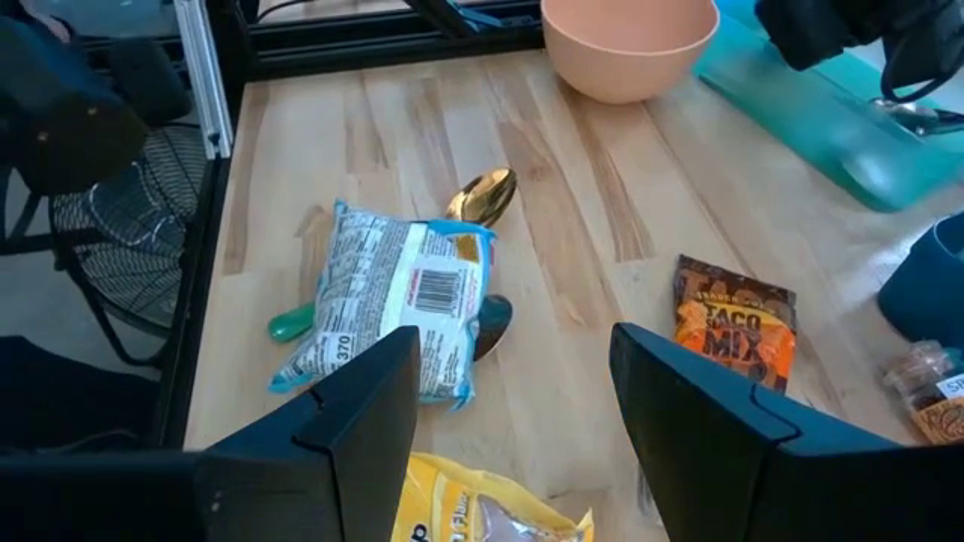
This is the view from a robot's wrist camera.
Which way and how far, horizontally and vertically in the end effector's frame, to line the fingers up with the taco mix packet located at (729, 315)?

5.7 inches right; 3.2 inches down

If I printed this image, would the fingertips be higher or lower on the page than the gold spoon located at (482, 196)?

lower

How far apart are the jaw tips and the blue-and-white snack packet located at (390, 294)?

6.7 inches

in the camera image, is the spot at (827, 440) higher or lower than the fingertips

lower

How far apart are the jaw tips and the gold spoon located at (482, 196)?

10.0 inches

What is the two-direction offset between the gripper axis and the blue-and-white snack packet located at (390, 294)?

2.3 inches left; 2.1 inches down

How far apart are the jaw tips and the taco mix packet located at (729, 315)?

9.6 inches

